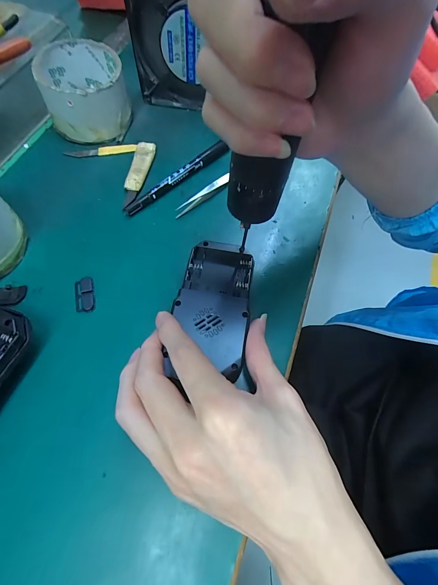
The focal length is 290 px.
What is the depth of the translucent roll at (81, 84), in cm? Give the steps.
Opposite edges: (81, 38), (81, 144)
Real size: about 10.7 cm
Size in pixels = 144 - 38 = 106 px
Depth = focal length * real size / size in pixels = 290 * 10.7 / 106 = 29.3 cm
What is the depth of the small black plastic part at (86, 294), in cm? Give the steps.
Opposite edges: (83, 277), (86, 312)
Real size: about 2.9 cm
Size in pixels = sqrt((86 - 83)^2 + (312 - 277)^2) = 35 px
Depth = focal length * real size / size in pixels = 290 * 2.9 / 35 = 24.0 cm
